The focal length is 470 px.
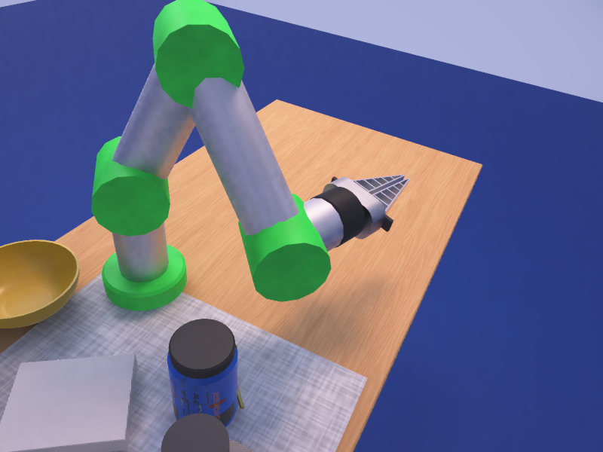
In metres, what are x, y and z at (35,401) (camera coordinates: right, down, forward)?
(-0.293, 0.194, 0.519)

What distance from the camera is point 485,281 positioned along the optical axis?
7.013ft

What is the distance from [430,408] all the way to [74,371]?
1350 millimetres

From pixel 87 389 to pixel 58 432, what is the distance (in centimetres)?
5.3

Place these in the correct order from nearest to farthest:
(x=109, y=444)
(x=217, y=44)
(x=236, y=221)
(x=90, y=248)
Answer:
(x=217, y=44), (x=109, y=444), (x=90, y=248), (x=236, y=221)

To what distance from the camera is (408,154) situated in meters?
1.093

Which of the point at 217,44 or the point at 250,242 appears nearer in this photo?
the point at 217,44

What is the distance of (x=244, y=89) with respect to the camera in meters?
0.511

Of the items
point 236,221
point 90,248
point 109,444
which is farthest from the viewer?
point 236,221

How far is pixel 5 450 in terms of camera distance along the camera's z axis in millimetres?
476

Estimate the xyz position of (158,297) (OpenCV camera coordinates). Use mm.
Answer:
(-197, 99, 651)

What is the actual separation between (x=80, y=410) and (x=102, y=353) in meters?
0.094

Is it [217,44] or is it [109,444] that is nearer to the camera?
[217,44]

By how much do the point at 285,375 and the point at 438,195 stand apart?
21.19 inches

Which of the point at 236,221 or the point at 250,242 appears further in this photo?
the point at 236,221

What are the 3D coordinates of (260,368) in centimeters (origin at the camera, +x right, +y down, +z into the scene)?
(-5.3, 18.3, 60.6)

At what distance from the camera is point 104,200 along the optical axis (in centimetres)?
54.3

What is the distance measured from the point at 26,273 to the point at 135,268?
0.175 metres

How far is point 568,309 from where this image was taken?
80.50 inches

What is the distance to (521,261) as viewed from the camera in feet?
7.464

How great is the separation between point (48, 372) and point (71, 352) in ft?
0.168

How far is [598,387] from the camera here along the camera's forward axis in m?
1.743

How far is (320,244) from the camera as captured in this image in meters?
0.508
